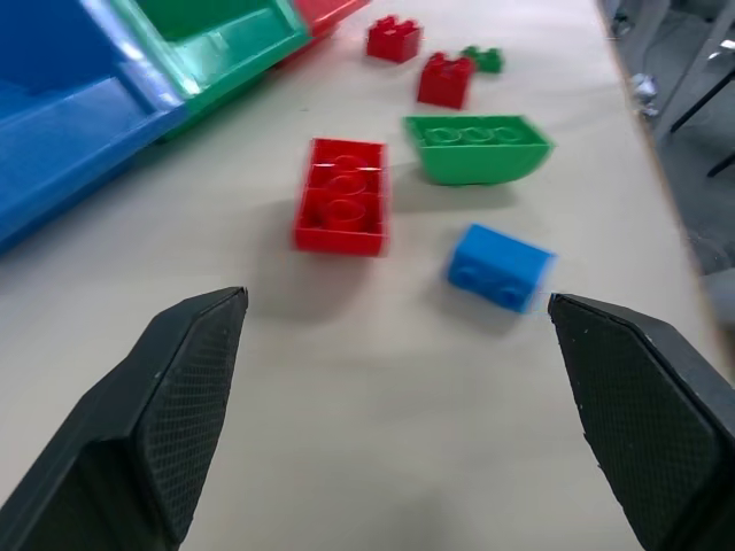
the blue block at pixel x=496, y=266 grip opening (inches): 1.2
